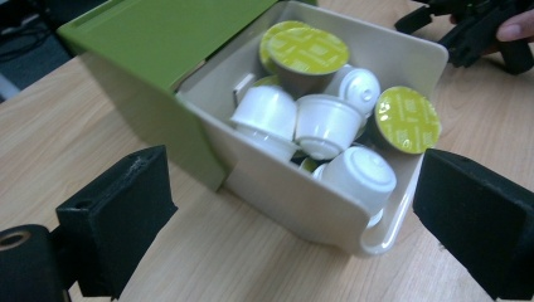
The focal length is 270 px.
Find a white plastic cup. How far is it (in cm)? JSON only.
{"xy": [329, 120], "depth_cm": 17.9}
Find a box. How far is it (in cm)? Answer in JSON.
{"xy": [185, 112], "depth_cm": 15.3}
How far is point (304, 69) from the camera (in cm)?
16.7
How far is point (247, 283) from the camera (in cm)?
20.9
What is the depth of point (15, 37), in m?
1.521
